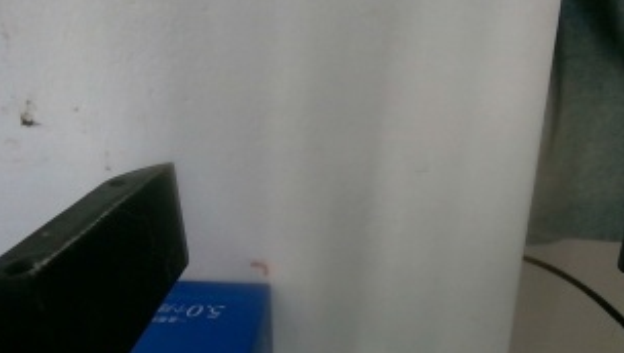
estimated depth of the blue box at <196, 349>:
19.9 cm
the surface at <128, 40> z distance from camera:
21.9 cm
viewer distance to the surface at <25, 68>:
22.6 cm
